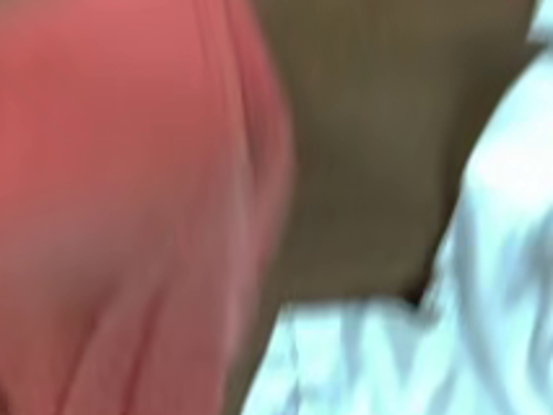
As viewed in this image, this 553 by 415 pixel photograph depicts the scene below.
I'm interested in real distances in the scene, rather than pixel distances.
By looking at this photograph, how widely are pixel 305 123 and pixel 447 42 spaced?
0.08 metres

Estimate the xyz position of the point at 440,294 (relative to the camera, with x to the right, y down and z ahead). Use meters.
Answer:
(0.074, 0.040, 0.433)

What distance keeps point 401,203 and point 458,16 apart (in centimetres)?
10.1

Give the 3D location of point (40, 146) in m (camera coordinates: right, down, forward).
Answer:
(-0.129, -0.033, 0.448)

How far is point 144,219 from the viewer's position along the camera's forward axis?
0.44m

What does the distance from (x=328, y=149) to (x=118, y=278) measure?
12.8 cm

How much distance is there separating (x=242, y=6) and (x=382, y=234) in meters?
0.14

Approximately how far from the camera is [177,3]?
0.46 metres

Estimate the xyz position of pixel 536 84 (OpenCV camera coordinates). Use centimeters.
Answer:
(11.5, -5.7, 41.6)

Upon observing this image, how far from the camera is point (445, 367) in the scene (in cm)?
42.8

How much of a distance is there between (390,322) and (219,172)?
0.11m

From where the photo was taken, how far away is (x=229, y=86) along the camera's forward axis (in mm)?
452

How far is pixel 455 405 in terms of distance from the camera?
0.43m

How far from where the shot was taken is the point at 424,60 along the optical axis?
0.45m

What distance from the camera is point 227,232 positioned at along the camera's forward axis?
443mm

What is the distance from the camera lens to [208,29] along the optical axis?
0.46 metres

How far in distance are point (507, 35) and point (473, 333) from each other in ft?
0.49

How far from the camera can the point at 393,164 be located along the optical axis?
0.45 metres
